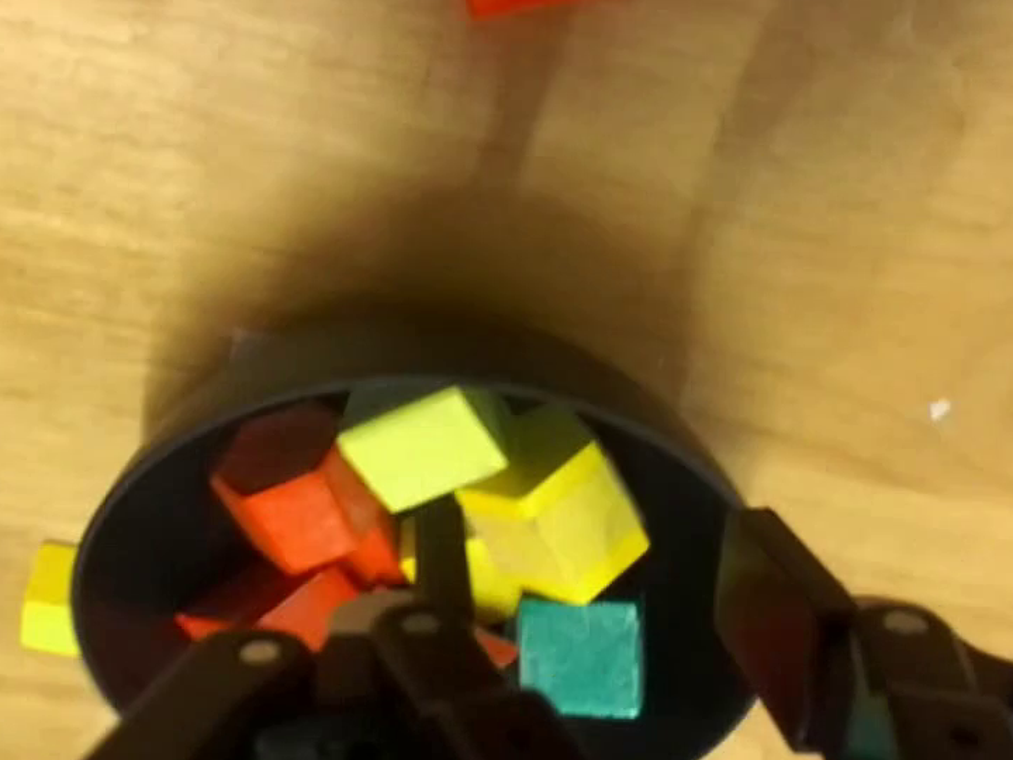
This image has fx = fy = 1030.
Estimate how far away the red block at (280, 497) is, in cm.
26.4
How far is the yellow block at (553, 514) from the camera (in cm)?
27.1
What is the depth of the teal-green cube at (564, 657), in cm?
27.9
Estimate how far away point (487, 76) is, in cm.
22.3
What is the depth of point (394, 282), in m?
0.257
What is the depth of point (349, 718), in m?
0.115
